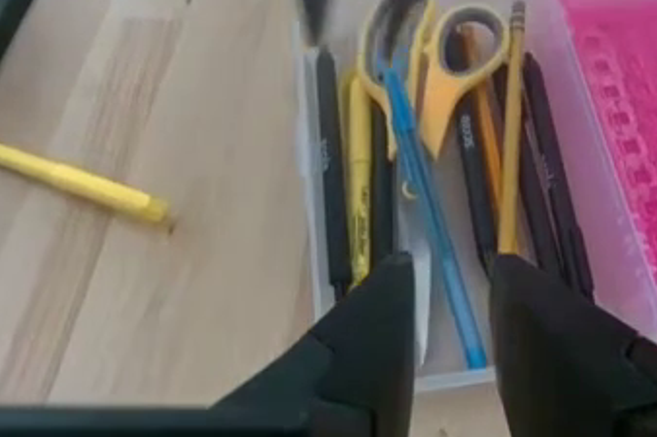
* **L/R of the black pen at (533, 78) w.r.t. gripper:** right
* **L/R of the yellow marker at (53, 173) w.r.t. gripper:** left
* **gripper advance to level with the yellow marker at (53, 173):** 182 millimeters
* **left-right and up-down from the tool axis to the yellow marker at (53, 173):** left by 170 millimeters / down by 44 millimeters
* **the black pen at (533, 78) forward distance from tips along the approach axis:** 222 millimeters
